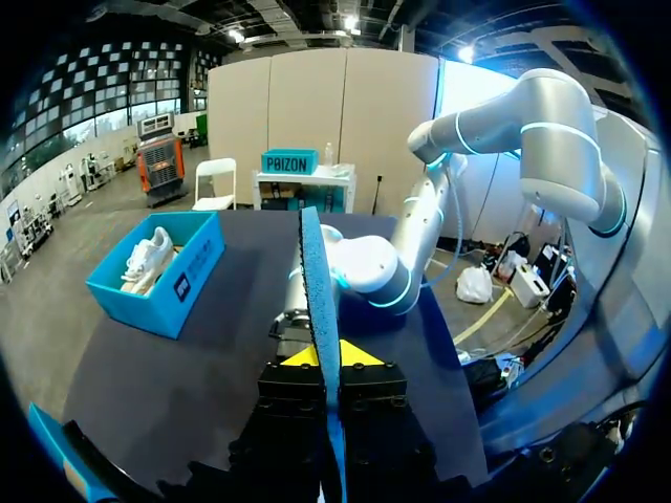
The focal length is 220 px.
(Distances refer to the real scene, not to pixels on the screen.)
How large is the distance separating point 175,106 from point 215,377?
25.470 ft

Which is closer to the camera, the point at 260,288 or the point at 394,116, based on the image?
the point at 260,288

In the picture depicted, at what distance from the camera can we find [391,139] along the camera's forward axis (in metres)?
1.752

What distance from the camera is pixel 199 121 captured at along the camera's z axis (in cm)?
445.1

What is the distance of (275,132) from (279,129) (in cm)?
5.6

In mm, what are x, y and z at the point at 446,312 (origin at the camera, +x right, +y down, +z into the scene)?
(870, 434, 1522)

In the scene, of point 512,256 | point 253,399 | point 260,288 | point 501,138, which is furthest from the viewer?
point 512,256

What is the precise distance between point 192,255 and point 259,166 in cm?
198.3

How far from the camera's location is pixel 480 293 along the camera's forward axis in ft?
5.012

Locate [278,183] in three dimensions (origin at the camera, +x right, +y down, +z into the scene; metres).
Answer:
(-0.437, -0.577, 1.650)

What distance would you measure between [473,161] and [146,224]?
247.3 centimetres

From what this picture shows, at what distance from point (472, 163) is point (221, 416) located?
2.457m

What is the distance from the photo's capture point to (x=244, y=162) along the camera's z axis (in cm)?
213.6

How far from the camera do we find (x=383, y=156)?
6.114ft

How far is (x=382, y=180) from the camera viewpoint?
6.542 feet

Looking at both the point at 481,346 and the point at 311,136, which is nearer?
the point at 481,346

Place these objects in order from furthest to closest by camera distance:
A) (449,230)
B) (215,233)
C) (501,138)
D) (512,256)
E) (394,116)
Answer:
(449,230) > (512,256) > (394,116) > (215,233) > (501,138)

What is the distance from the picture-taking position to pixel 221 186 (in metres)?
2.398

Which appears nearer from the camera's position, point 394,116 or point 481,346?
point 481,346

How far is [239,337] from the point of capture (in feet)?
1.406

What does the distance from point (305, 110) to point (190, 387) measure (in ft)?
7.135

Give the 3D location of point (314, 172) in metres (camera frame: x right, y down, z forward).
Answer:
(-0.154, -0.662, 1.648)

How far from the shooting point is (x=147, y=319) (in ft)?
1.134
